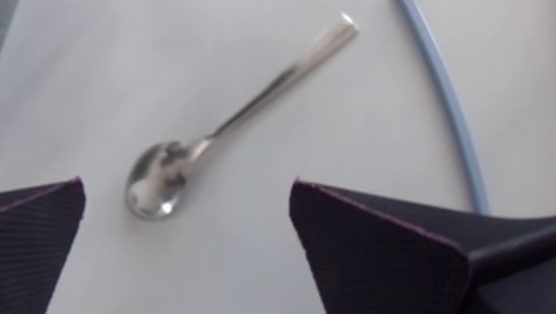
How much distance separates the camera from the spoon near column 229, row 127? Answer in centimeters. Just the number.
16.0
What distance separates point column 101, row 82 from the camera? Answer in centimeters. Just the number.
17.6
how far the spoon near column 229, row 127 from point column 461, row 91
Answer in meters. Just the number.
0.102
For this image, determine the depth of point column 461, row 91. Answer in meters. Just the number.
0.148
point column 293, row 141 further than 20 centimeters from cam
No.
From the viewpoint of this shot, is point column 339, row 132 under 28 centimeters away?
Yes.
